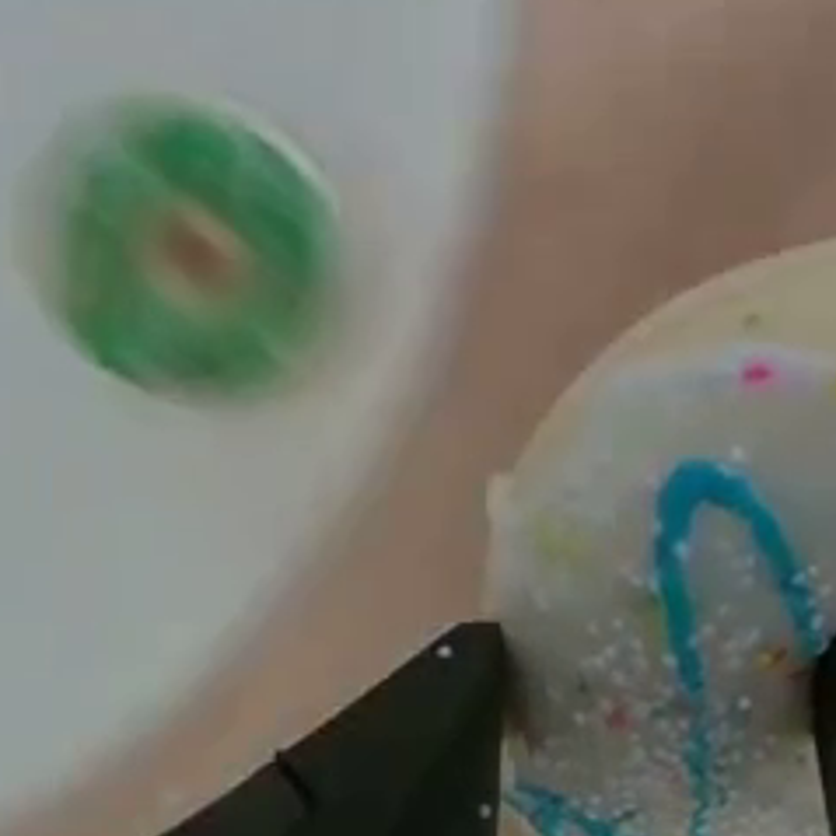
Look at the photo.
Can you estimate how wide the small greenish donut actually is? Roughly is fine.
It's about 5 cm across.
